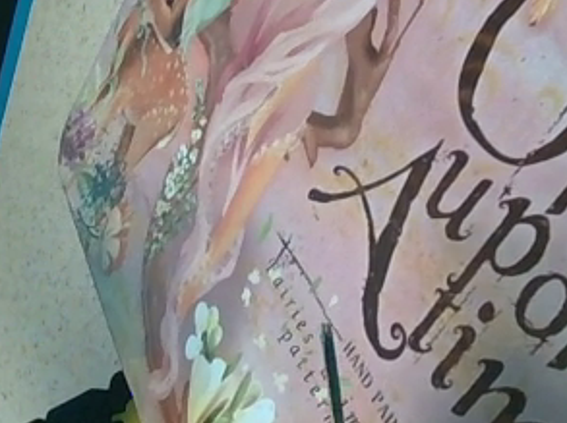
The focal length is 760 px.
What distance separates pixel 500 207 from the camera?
96 mm

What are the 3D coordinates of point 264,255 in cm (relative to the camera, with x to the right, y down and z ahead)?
(-0.3, 0.8, 13.6)

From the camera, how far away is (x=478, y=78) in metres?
0.104

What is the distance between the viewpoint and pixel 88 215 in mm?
206

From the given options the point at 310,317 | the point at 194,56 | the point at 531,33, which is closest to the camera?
the point at 531,33

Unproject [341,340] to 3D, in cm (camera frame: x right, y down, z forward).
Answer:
(0.9, 2.0, 11.7)

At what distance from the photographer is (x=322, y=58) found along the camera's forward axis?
13.4cm

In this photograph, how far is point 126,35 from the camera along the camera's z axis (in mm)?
208

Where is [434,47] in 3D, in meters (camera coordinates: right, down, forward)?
(0.022, -0.024, 0.112)

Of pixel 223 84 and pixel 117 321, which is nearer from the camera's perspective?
pixel 223 84

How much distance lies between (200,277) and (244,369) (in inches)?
0.99

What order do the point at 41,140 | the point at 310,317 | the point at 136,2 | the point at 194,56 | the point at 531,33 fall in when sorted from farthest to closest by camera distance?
1. the point at 41,140
2. the point at 136,2
3. the point at 194,56
4. the point at 310,317
5. the point at 531,33

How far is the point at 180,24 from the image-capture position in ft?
0.600

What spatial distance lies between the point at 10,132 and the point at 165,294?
469mm

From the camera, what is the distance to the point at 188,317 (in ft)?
0.507

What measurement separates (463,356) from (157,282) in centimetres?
8.7

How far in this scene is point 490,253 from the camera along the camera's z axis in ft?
0.316

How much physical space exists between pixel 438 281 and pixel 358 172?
0.024m

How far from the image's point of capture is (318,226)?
125 millimetres

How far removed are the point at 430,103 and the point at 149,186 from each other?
0.087 m

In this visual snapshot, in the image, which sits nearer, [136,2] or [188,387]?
[188,387]
